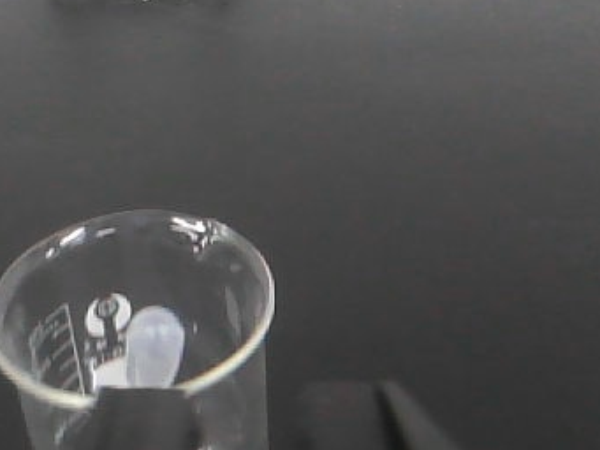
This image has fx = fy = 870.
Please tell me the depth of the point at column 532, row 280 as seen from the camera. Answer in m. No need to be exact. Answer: 0.37 meters
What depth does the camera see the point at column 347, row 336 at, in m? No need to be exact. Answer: 0.35 meters
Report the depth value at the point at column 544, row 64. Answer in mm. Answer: 538 millimeters
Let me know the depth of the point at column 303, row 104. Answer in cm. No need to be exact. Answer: 50 centimeters
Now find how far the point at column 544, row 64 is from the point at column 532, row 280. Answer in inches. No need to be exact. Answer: 8 inches
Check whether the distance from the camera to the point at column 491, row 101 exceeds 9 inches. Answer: yep
